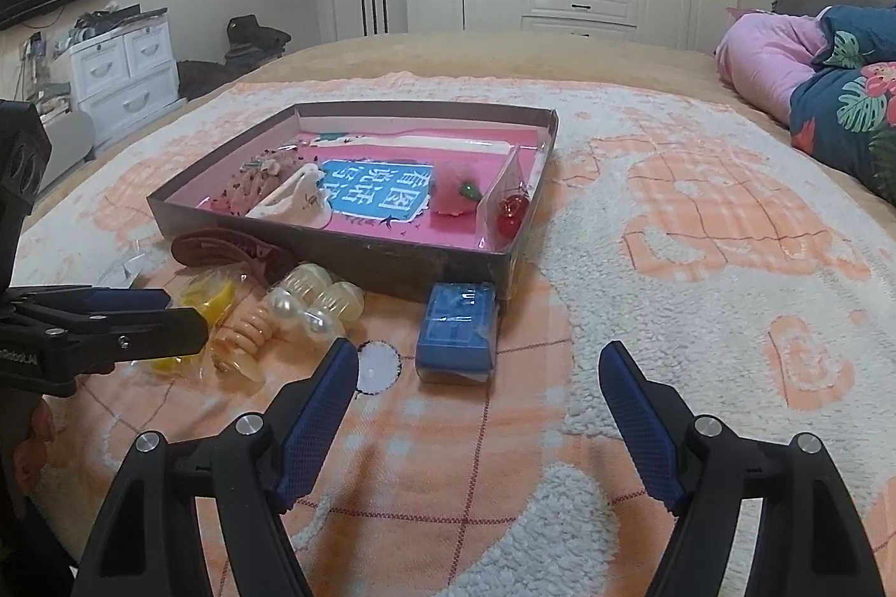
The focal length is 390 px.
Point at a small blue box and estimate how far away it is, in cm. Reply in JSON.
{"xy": [460, 328], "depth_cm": 15.5}
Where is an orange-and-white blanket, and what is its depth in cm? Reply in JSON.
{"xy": [704, 224], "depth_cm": 25.5}
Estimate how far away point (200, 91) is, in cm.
132.9
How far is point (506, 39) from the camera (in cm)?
119.9
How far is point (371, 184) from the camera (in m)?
0.300
